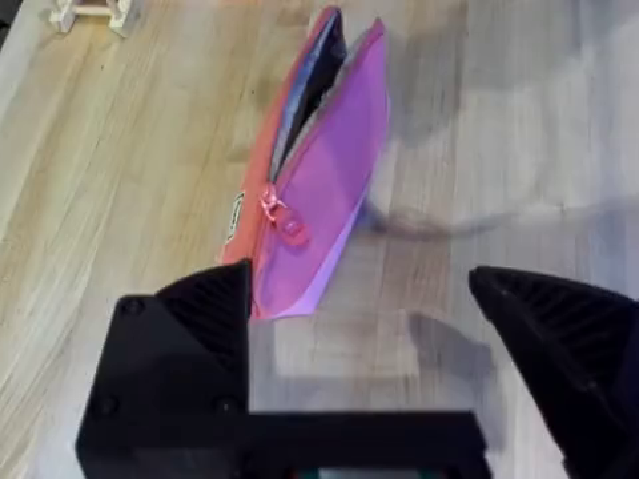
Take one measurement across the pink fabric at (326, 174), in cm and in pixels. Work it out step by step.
Actual span ≈ 21.4 cm
Endpoints: (268, 318), (384, 35)
Span in the image = √((384 − 268)² + (318 − 35)²) = 306 px
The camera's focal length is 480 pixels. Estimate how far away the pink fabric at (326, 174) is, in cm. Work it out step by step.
Depth = focal length × actual span ÷ span in the image = 480 × 21.4 ÷ 306 = 33.6 cm
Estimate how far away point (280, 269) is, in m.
0.311
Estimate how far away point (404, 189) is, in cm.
37.8
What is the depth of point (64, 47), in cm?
49.1
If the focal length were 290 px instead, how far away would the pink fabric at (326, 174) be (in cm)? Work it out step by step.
Depth = focal length × actual span ÷ span in the image = 290 × 21.4 ÷ 306 = 20.3 cm
